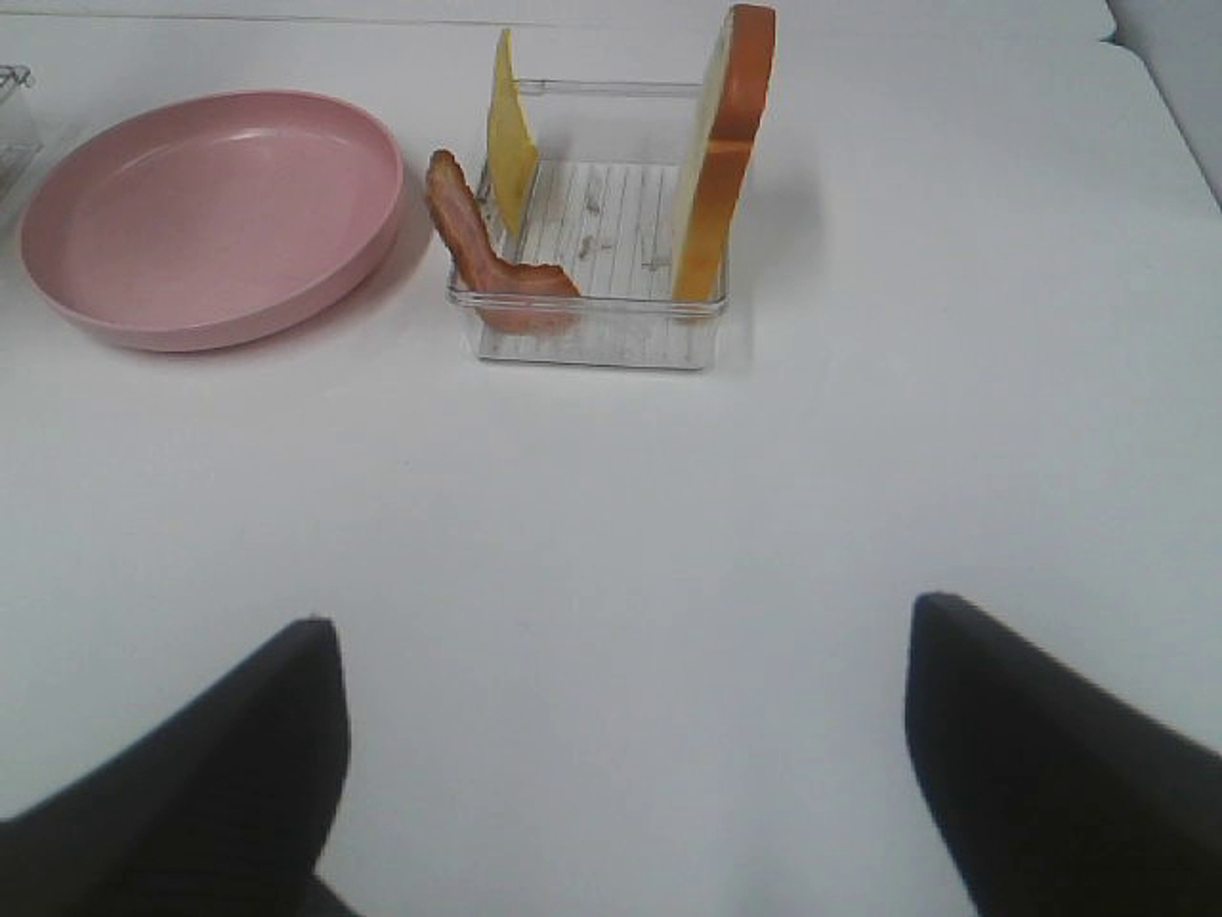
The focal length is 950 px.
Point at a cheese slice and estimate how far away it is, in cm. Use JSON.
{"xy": [510, 144], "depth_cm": 53.8}
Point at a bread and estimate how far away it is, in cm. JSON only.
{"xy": [739, 65], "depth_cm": 41.7}
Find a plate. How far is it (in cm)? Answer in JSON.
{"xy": [214, 218], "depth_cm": 55.4}
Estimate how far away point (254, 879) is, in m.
0.093
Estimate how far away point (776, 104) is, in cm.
62.5
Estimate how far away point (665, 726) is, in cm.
36.1
